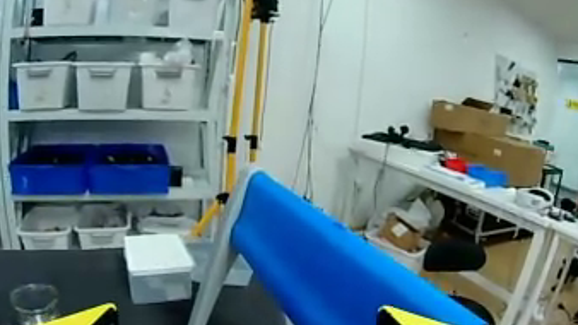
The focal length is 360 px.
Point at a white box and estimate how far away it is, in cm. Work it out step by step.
Location: (158, 259)
Opposite edges: (128, 270), (193, 267)
Apparent size = √((193 - 128)² + (270 - 267)²) = 65 px
Real size ≈ 10.3 cm
Distance from the camera = focal length × real size / apparent size = 360 × 10.3 / 65 = 57.0 cm
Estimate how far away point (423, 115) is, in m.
3.029
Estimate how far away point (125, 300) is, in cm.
54.5
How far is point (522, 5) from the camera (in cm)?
308.3
